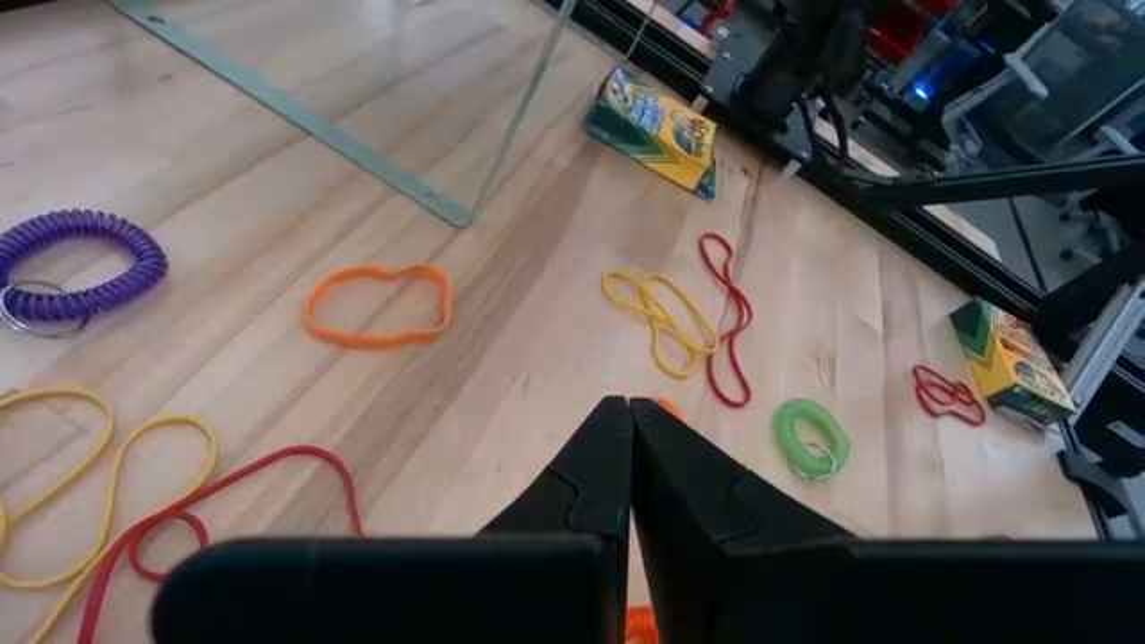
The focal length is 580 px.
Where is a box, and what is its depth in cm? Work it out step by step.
Location: (1015, 376)
Opposite edges: (970, 301), (1043, 422)
Apparent size = sqrt((1043 - 970)^2 + (422 - 301)^2) = 141 px
True size ≈ 11.5 cm
Depth = focal length * true size / apparent size = 580 * 11.5 / 141 = 47.3 cm
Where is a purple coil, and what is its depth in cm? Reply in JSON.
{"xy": [38, 306], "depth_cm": 19.6}
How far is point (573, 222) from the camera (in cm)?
36.5
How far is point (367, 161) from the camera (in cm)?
31.4
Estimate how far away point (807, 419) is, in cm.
35.2
